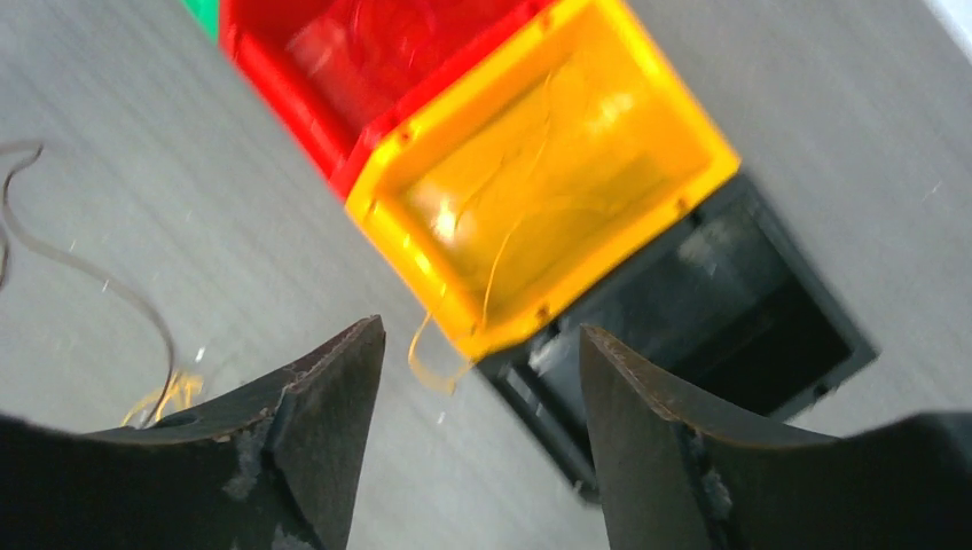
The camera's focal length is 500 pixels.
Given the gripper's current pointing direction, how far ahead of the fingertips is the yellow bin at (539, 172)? 175mm
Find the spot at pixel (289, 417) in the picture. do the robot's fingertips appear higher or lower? higher
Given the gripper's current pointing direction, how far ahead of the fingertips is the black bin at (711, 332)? 99mm
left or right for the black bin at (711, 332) right
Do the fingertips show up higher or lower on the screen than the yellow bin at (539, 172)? lower
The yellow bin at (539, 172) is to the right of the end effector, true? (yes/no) yes
